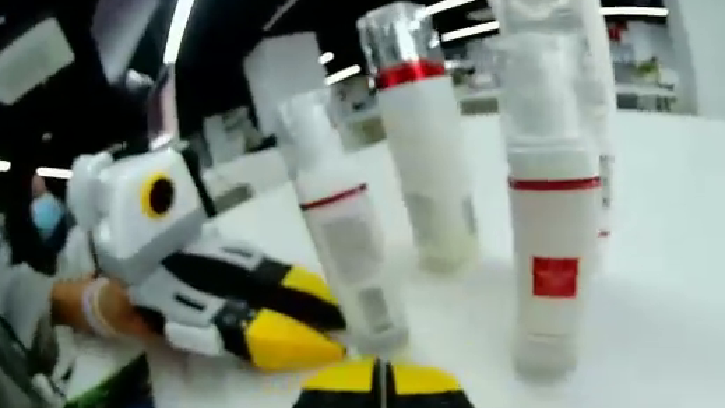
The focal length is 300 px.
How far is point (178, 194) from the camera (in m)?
0.152
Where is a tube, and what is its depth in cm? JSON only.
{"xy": [537, 23], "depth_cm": 9.3}
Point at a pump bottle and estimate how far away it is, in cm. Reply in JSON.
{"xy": [342, 246], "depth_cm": 12.1}
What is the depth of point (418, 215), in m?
0.184
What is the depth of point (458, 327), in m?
0.145
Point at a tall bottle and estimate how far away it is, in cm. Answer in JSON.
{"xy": [421, 148], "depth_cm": 16.0}
